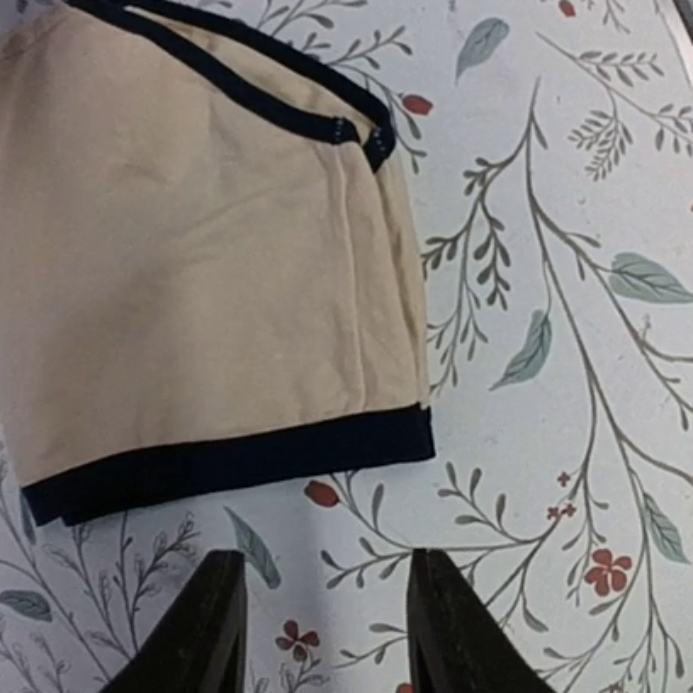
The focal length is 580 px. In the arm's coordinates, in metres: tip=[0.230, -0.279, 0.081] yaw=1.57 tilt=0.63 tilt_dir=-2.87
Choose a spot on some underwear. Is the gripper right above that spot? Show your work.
Underwear: at (204, 294)
Where the gripper would land: (379, 489)
Error right in the image: about -0.059 m
Error up in the image: about 0.063 m
Image right, in the arm's axes = (cos(yaw), sin(yaw)) = (cos(1.57), sin(1.57)) = (0.001, 1.000)
Image up, in the arm's axes = (-sin(yaw), cos(yaw)) = (-1.000, 0.001)
Move = error right * image right + error up * image up = -0.059 * (0.001, 1.000) + 0.063 * (-1.000, 0.001) = (-0.063, -0.059) m
Goal = tip + move = (0.230, -0.279) + (-0.063, -0.059) = (0.167, -0.338) m
Distance to move = sqrt((-0.063)^2 + (-0.059)^2) = 0.086 m
Lined up (within 0.02 m)? 0.086 >= 0.02, so no
